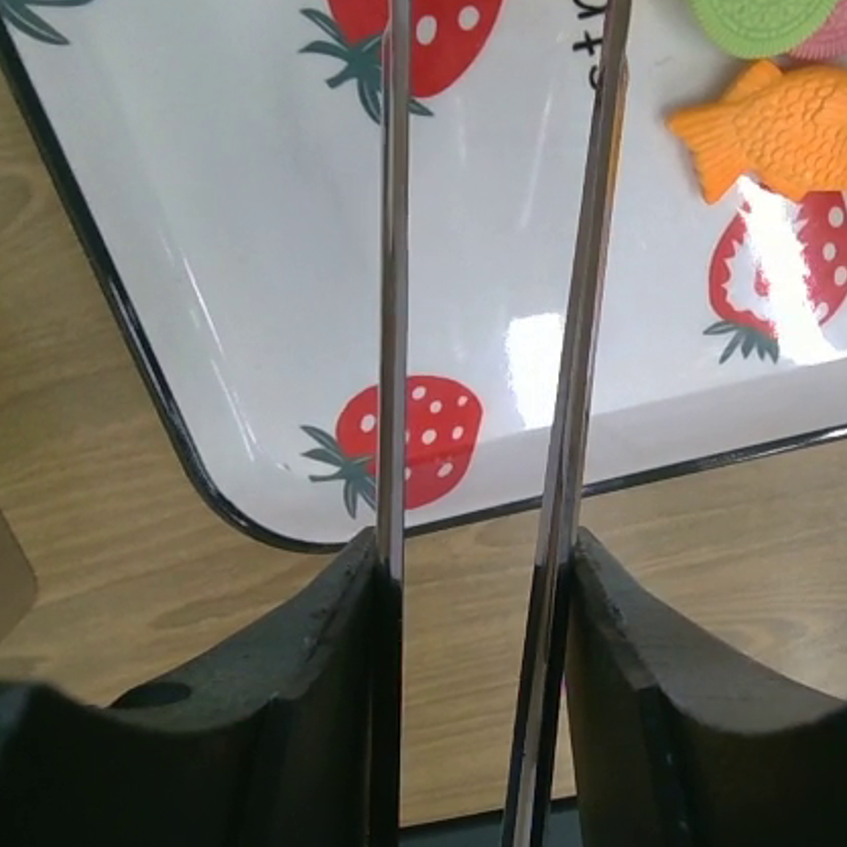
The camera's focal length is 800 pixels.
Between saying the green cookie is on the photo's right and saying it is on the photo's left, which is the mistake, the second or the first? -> the second
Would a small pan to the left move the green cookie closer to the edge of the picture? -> yes
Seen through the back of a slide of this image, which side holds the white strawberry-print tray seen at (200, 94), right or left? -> right
